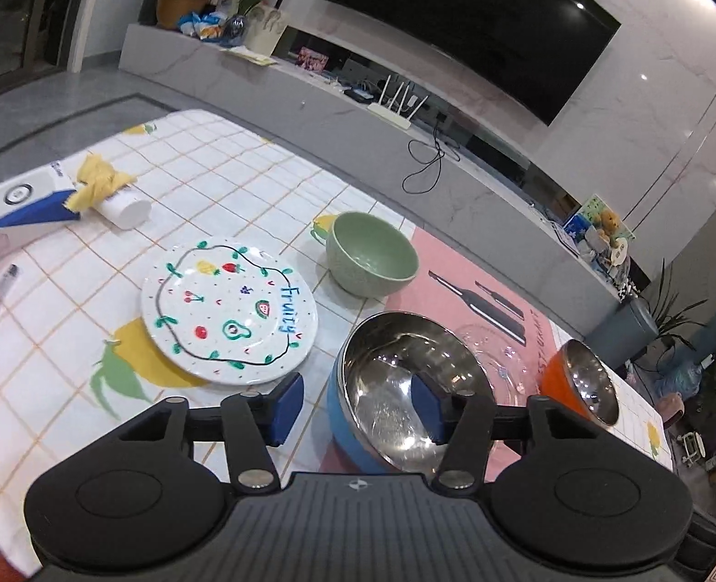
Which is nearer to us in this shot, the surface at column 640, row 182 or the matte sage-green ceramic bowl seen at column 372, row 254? That's the matte sage-green ceramic bowl seen at column 372, row 254.
